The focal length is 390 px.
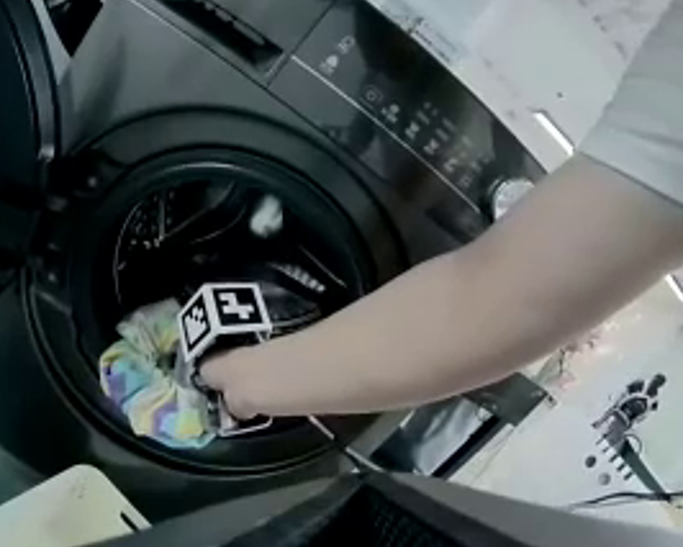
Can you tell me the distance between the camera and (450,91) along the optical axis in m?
0.37

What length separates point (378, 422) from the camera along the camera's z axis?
1.714 feet

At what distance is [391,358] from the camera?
0.27 metres

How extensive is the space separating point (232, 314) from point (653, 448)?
4.69 meters

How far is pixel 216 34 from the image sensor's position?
1.126 ft

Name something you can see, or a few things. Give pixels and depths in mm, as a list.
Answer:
- machine (301,78): 360 mm

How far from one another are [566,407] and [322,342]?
3.77 m

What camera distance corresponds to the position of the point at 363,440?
532mm

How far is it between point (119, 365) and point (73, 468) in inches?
8.13

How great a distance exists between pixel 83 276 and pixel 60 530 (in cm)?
40.3

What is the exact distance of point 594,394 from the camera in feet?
11.20

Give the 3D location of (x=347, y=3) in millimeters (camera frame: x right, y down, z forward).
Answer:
(5, -268, 339)

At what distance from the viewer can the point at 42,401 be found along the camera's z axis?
0.48 meters

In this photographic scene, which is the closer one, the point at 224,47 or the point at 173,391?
the point at 224,47

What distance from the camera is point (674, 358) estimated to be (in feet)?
11.49

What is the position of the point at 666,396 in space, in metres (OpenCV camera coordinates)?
(3.520, 1.346, 3.346)

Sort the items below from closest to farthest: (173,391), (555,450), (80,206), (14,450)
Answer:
(80,206) → (173,391) → (14,450) → (555,450)
